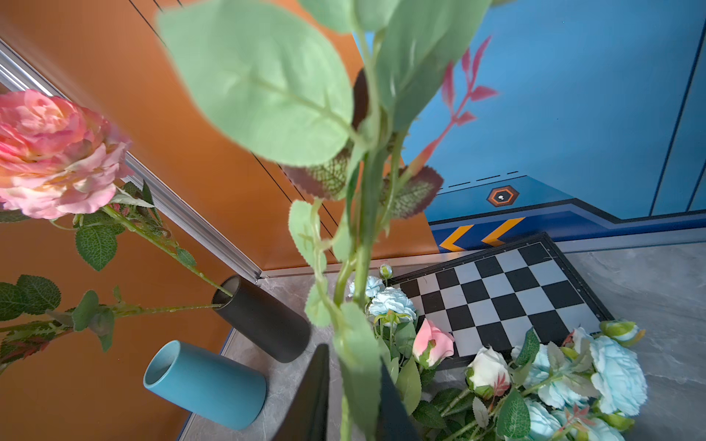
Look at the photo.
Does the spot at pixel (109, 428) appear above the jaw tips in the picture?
No.

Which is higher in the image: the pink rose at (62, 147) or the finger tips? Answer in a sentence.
The pink rose at (62, 147) is higher in the image.

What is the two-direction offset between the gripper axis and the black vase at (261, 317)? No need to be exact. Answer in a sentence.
Aligning the claw with the black vase at (261, 317) in the gripper's frame takes 0.16 m left and 0.28 m down.

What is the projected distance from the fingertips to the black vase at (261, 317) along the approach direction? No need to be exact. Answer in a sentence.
The axial distance from the jaws to the black vase at (261, 317) is 0.28 m.

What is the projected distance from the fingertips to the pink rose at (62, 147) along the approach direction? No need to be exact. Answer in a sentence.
The axial distance from the jaws to the pink rose at (62, 147) is 0.09 m.

